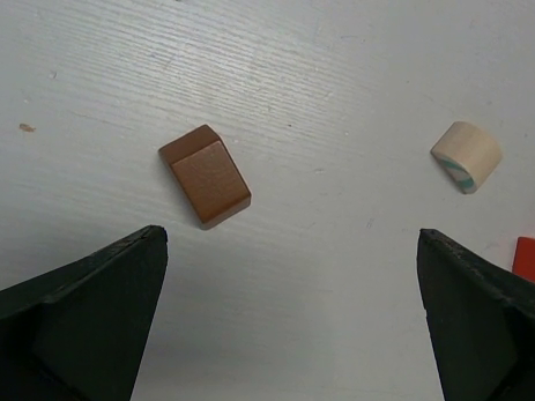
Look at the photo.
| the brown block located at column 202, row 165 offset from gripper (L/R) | Left: 48 mm. |
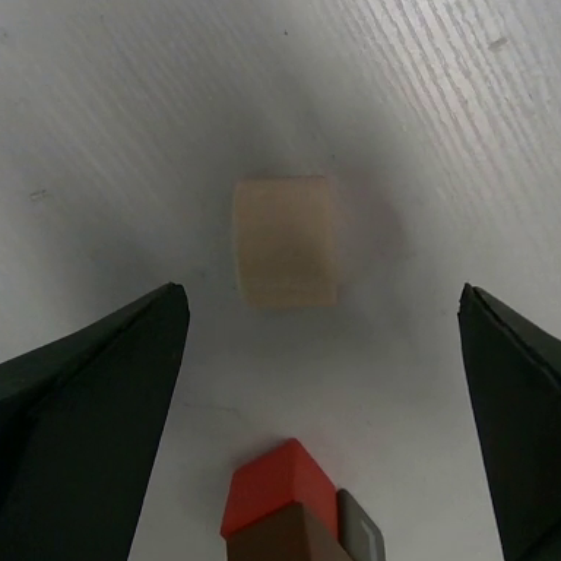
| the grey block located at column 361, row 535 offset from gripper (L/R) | Right: 12 mm. |
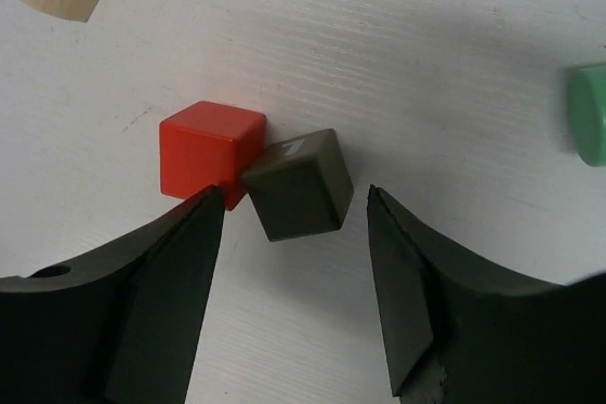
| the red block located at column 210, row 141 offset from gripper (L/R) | Left: 29 mm. |
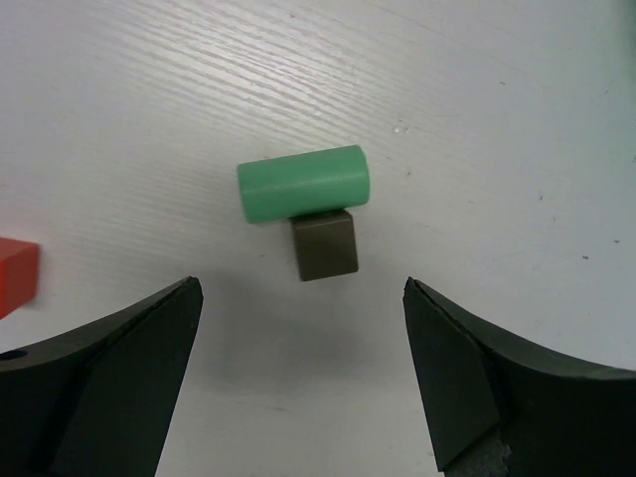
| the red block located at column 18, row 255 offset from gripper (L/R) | Left: 134 mm. |
